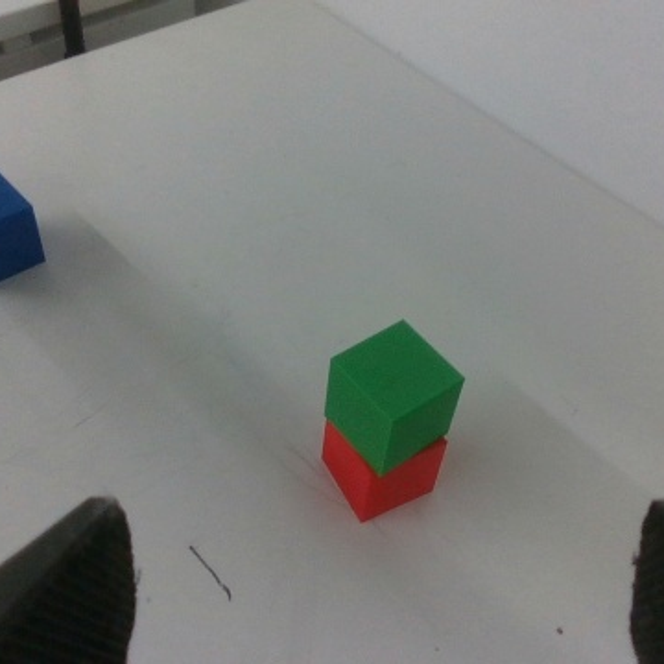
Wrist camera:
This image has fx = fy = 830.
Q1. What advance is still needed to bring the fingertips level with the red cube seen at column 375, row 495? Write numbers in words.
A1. Thirty centimetres

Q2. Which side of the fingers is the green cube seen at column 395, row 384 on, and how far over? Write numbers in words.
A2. Two centimetres right

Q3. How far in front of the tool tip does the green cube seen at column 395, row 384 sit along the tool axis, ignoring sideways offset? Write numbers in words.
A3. Twenty-eight centimetres

